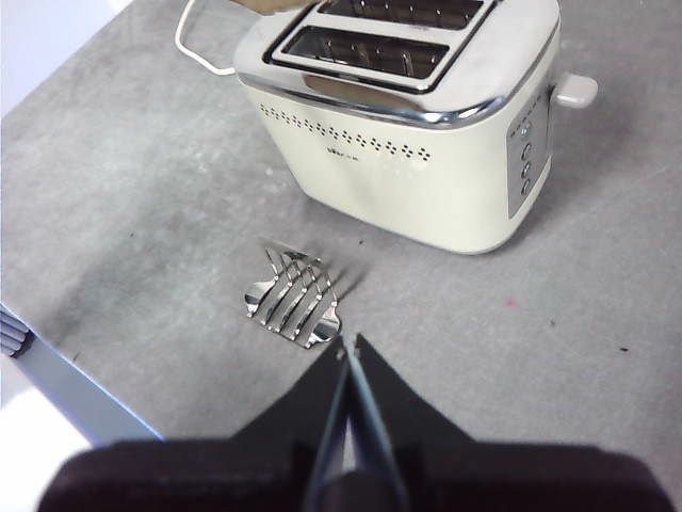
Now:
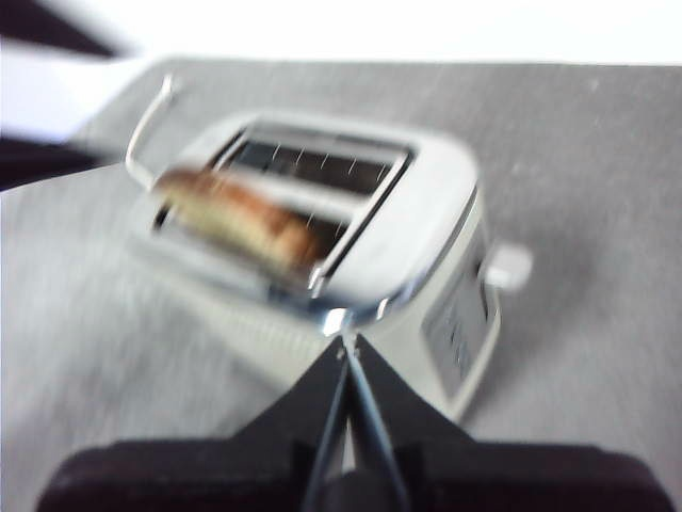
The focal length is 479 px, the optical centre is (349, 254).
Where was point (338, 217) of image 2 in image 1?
[438, 40]
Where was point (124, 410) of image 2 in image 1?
[209, 247]
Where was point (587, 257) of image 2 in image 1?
[627, 117]
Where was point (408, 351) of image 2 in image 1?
[492, 154]
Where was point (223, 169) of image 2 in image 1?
[319, 12]
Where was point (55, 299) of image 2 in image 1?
[127, 163]
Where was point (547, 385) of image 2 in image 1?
[586, 216]
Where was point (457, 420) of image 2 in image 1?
[510, 240]
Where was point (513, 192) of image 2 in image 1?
[561, 64]
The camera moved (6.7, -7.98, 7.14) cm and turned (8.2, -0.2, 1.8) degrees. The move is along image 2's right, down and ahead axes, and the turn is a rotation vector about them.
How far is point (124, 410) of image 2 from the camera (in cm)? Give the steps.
In image 1: (209, 247)
Lens distortion: small
Without the rotation = (209, 247) rotated by (-8.2, 0.2, -1.8) degrees = (211, 320)
Disparity in y = 320 - 410 = -90 px
Pixels from centre = 320 - 254 = 66 px
Depth = (focal length × move down - pixels from centre × move ahead) / disparity = (479 × (-7.98) - 66 × 7.14) / (-90) = (-3822.42 - 471.24) / (-90) = -4293.66 / (-90) = 47.7 cm
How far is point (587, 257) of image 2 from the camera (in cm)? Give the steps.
In image 1: (627, 117)
Lens distortion: small
Without the rotation = (627, 117) rotated by (-8.2, 0.2, -1.8) degrees = (617, 180)
Disparity in y = 180 - 257 = -77 px
Pixels from centre = 180 - 254 = -74 px
Depth = (focal length × move down - pixels from centre × move ahead) / disparity = (479 × (-7.98) - (-74) × 7.14) / (-77) = (-3822.42 - (-528.36)) / (-77) = -3294.06 / (-77) = 42.8 cm
